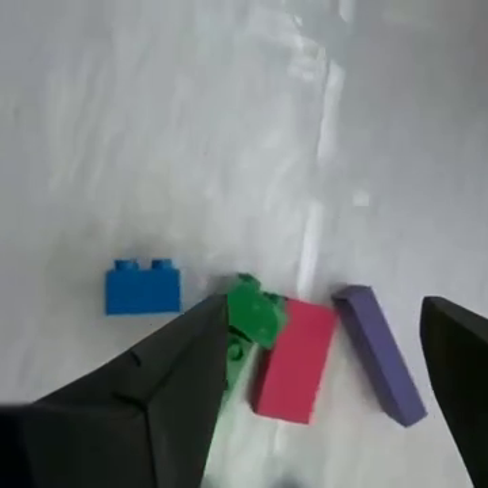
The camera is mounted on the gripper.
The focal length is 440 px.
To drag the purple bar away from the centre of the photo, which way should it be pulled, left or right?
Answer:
Right
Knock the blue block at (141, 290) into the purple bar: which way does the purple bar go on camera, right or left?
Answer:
Right
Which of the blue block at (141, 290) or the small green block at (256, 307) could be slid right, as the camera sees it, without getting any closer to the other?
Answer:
The small green block
